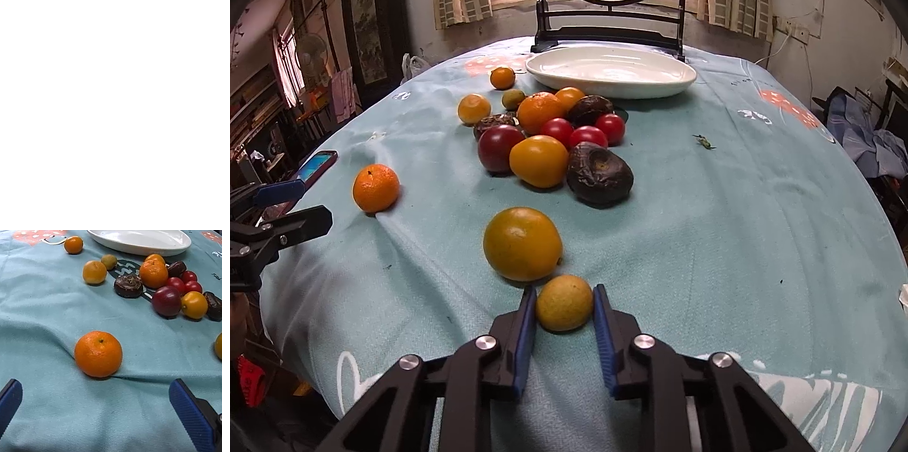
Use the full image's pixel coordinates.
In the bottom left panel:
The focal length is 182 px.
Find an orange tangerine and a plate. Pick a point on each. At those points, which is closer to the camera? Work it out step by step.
Orange tangerine: at (98, 354), depth ~ 15.2 cm
Plate: at (137, 235), depth ~ 42.1 cm
Depths: 15.2 < 42.1
Closer to the camera: orange tangerine
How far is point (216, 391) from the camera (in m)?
0.144
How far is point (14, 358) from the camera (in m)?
0.182
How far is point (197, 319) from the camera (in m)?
0.221
